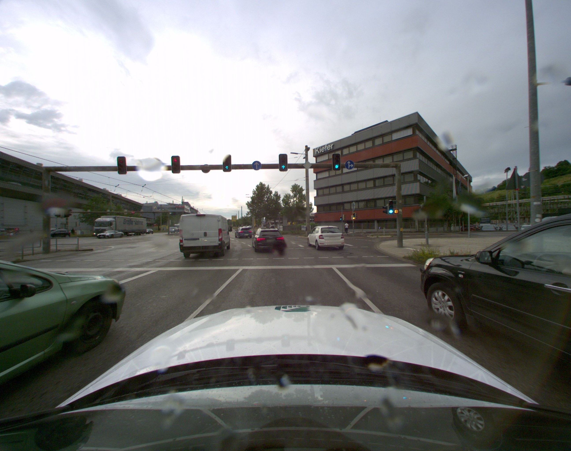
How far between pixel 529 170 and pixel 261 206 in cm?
3878

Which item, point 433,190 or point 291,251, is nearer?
point 291,251

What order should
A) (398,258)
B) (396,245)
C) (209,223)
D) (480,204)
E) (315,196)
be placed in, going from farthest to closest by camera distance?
1. (315,196)
2. (480,204)
3. (396,245)
4. (209,223)
5. (398,258)

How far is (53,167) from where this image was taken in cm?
1304

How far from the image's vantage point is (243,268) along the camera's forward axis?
7805 mm

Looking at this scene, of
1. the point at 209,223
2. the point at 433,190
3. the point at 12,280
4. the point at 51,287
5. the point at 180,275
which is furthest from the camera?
the point at 433,190

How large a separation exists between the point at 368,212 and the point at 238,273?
39.7 m

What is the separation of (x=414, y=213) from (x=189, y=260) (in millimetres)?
37207

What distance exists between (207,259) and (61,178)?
7340cm

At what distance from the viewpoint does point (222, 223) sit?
11174 mm

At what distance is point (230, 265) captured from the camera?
27.8 ft

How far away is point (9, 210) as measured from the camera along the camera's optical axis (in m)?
47.4

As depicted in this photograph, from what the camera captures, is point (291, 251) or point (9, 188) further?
point (9, 188)

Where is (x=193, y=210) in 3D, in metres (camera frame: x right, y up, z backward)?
(-4.60, 0.63, -10.23)

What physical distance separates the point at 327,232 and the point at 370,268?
519cm

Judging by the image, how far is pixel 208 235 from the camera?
33.7 feet

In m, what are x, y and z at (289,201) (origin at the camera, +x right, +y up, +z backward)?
(0.06, 3.75, -36.19)

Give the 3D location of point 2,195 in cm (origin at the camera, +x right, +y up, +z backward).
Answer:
(-5981, 601, -4456)

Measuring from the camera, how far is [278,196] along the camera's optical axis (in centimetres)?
4587

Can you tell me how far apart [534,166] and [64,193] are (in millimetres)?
86967

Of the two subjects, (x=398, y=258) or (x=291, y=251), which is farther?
(x=291, y=251)

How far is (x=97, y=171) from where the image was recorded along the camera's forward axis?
43.6ft

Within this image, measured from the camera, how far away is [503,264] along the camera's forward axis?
2241 mm
